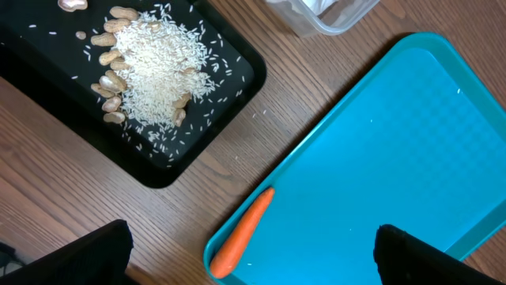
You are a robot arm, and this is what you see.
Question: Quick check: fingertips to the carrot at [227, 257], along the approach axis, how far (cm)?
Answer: 15.5 centimetres.

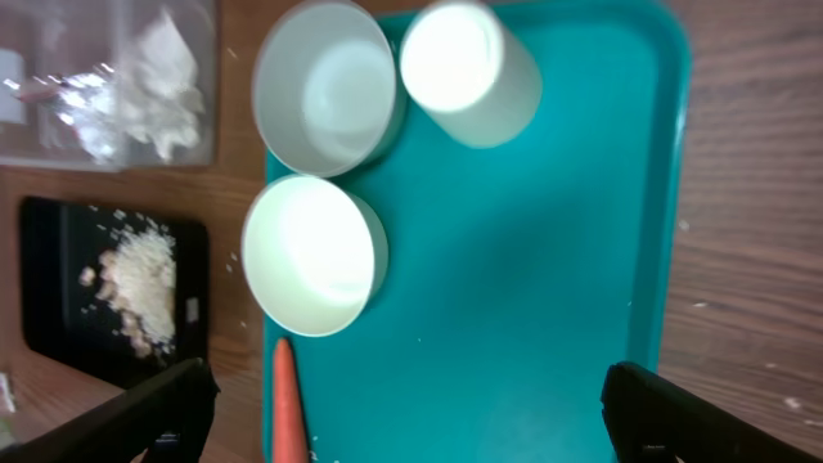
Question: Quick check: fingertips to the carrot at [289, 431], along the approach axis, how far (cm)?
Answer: 18.3 centimetres.

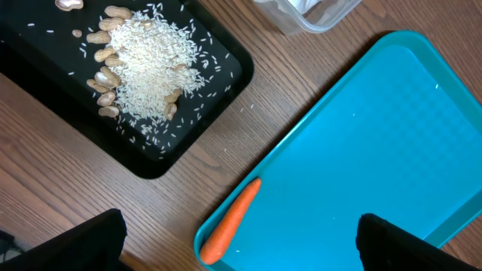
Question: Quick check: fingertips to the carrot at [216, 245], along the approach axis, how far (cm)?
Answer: 15.5 centimetres.

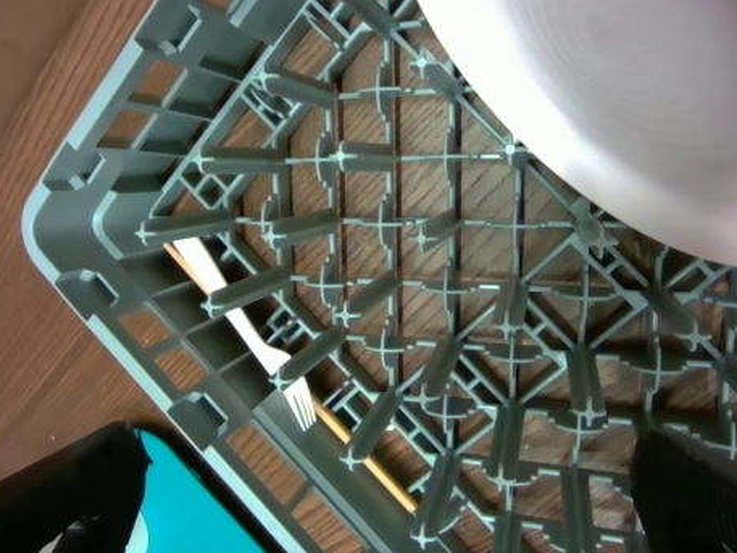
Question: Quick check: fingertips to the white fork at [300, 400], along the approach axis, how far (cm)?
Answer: 19.0 centimetres.

